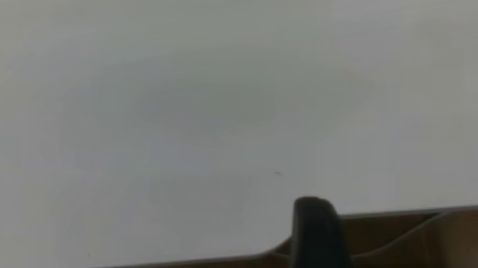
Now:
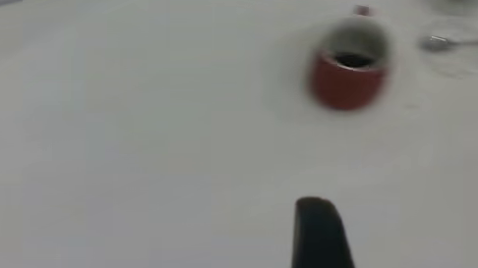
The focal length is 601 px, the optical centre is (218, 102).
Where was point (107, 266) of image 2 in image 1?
[108, 32]
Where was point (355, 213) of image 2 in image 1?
[429, 40]
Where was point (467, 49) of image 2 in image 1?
out of view
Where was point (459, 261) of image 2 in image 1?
out of view
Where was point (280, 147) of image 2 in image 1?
out of view
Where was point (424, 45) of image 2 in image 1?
out of view
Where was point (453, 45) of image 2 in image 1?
out of view
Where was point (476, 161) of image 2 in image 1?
out of view
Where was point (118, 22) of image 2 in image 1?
out of view
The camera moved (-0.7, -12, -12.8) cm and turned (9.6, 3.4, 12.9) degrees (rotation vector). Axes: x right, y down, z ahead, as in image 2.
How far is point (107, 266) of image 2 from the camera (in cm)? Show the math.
Match in image 1: (108, 32)
Lens distortion: small
Without the rotation = (108, 32) rotated by (-9.6, -3.4, -12.9) degrees = (69, 163)
Parallax in y = 163 − 266 = -103 px
Pixels from centre = 163 − 102 = 61 px
Depth = (focal length × move down − pixels from centre × move ahead) / parallax = (601 × (-12) − 61 × (-12.8)) / (-103) = (-7212 − (-780.8)) / (-103) = -6431.2 / (-103) = 62.4 cm
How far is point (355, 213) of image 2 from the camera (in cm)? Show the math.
Match in image 1: (429, 40)
Lens distortion: small
Without the rotation = (429, 40) rotated by (-9.6, -3.4, -12.9) degrees = (381, 100)
Parallax in y = 100 − 213 = -113 px
Pixels from centre = 100 − 102 = -2 px
Depth = (focal length × move down − pixels from centre × move ahead) / parallax = (601 × (-12) − (-2) × (-12.8)) / (-113) = (-7212 − 25.6) / (-113) = -7237.6 / (-113) = 64.0 cm
